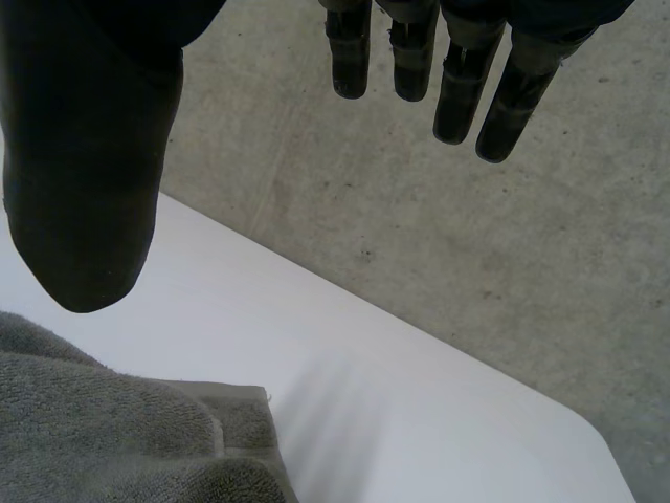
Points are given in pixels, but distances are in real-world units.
The straight-line distance between point (527, 192) and point (422, 293) is 22.4cm.
The straight-line distance between point (369, 313) and point (627, 452) is 46.0cm.
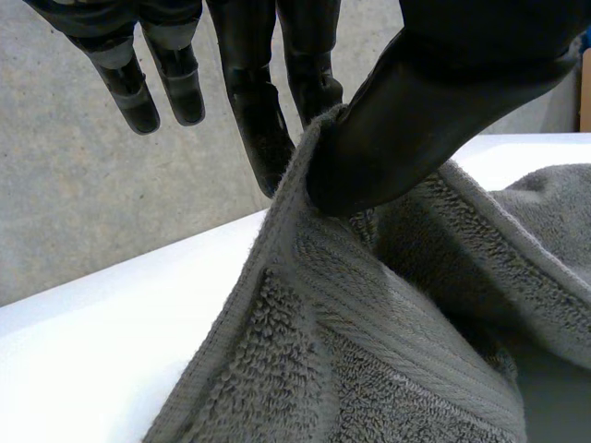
The straight-line distance between point (167, 371) and point (89, 239) is 36.0cm.
The straight-line distance between point (101, 244) and point (479, 156) is 83.1cm.
